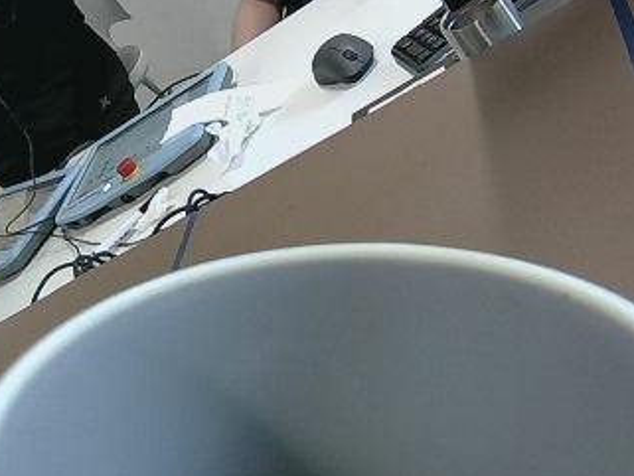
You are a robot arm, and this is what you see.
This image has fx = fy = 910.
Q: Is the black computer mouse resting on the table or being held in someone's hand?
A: The mouse is resting on the table with no hand on it.
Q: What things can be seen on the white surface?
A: There is a black mouse, a black keyboard, blue-grey devices with screens, one with a red button, some crumpled white material and dark cables.
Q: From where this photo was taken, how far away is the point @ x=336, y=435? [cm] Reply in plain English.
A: Depth: 14.3 cm.
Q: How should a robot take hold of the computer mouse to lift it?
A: Grip it gently by its two sides from above, without pressing its buttons.
